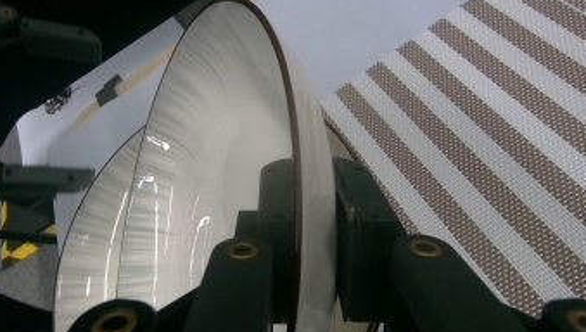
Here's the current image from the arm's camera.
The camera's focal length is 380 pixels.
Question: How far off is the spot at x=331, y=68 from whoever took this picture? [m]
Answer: Roughly 0.246 m

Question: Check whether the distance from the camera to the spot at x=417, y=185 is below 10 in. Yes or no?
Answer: Yes

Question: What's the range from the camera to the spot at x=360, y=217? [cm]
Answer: Roughly 7.7 cm

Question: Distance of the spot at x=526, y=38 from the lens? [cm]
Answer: Roughly 20.8 cm

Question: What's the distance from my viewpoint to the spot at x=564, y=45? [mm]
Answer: Roughly 199 mm

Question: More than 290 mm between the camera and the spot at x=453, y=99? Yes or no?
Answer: No

